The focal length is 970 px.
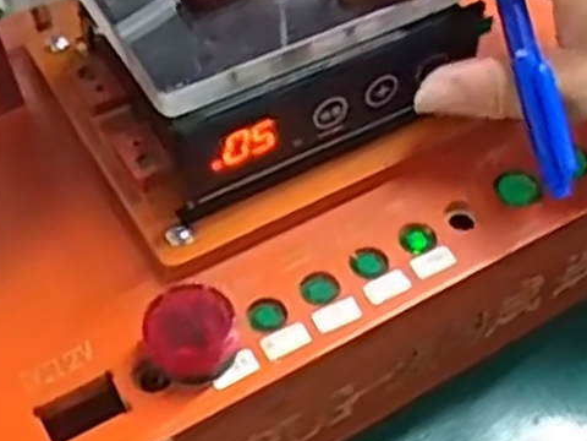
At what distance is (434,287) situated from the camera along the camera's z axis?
33.3 cm

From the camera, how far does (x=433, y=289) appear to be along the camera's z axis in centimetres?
33.2

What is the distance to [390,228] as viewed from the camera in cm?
34.5

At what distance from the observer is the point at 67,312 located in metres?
0.329

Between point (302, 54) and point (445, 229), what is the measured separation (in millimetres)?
82

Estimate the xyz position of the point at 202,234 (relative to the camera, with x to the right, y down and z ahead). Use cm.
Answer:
(-3.0, 0.5, 33.6)

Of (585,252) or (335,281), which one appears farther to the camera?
(585,252)

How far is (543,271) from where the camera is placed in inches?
14.43

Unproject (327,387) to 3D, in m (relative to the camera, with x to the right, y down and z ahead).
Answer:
(0.012, 0.058, 0.337)

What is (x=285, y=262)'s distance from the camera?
0.336m

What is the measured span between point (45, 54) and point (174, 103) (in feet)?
0.309

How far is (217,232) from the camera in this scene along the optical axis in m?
0.337

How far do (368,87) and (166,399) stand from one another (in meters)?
0.125

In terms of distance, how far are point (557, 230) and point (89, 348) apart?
17.2 cm

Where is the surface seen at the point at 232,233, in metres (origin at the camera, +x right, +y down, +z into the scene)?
(-0.020, 0.005, 0.338)

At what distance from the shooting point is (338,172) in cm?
35.3

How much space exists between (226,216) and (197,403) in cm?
6.8

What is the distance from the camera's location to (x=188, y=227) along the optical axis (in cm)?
33.7

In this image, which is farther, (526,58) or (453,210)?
(453,210)

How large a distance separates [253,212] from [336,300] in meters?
0.044
